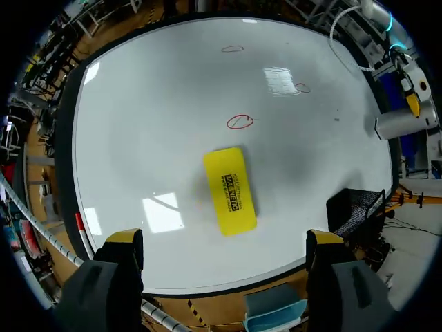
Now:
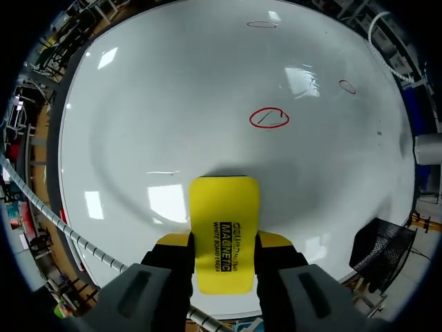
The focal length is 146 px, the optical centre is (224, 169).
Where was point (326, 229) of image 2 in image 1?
[297, 198]
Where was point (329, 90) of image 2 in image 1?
[288, 93]
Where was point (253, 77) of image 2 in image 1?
[227, 93]
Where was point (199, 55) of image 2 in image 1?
[188, 79]
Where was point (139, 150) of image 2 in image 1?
[152, 152]
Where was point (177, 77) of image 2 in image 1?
[174, 97]
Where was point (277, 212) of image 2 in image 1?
[254, 185]
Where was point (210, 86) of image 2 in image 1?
[198, 103]
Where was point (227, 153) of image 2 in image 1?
[214, 148]
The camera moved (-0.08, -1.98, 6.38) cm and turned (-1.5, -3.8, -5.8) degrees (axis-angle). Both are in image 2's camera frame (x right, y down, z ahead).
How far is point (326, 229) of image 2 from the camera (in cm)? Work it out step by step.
In image 1: (297, 198)
Lens distortion: too large to triangulate
Depth ≈ 13.1 cm
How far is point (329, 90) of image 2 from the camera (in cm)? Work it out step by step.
In image 1: (288, 93)
Lens distortion: too large to triangulate
Depth ≈ 12.9 cm
